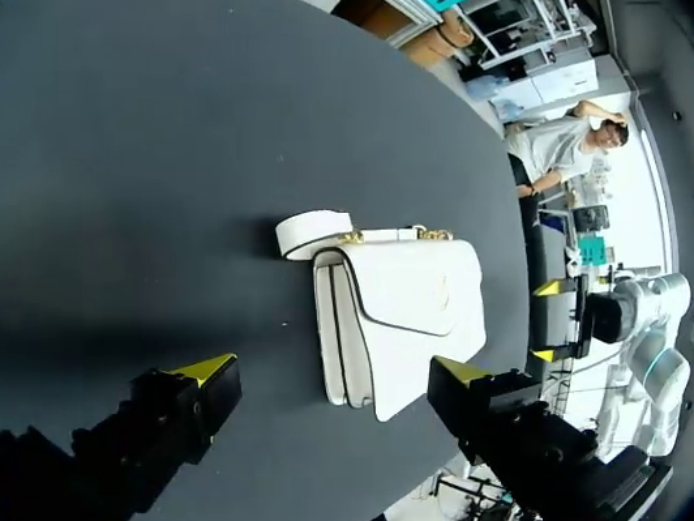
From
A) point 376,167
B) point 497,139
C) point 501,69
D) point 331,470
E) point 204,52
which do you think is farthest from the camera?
point 501,69

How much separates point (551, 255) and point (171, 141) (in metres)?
1.360

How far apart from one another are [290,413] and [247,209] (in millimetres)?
164

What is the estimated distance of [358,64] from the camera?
289 millimetres

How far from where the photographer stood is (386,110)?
0.311 m

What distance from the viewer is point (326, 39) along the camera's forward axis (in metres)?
0.261

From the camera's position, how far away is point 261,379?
18.6 cm

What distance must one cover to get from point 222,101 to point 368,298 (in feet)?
0.630

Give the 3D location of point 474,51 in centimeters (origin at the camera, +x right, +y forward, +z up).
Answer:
(175.5, 263.5, 280.9)

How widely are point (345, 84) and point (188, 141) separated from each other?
193mm

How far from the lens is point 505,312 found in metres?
0.505

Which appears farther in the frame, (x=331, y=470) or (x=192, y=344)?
(x=331, y=470)

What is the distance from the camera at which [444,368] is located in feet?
0.314

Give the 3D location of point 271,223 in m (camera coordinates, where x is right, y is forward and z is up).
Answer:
(-0.057, 0.204, 0.028)

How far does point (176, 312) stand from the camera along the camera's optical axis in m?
0.153

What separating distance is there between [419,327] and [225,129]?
21.8 centimetres

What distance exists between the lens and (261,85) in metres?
0.203

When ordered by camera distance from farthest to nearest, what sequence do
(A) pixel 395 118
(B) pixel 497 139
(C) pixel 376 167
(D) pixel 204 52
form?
(B) pixel 497 139
(A) pixel 395 118
(C) pixel 376 167
(D) pixel 204 52

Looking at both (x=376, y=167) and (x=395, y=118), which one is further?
(x=395, y=118)

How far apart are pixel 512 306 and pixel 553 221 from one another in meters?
4.279

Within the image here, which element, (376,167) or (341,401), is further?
(376,167)

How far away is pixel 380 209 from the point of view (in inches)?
11.05

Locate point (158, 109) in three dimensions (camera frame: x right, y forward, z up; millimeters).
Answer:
(-138, 147, 114)
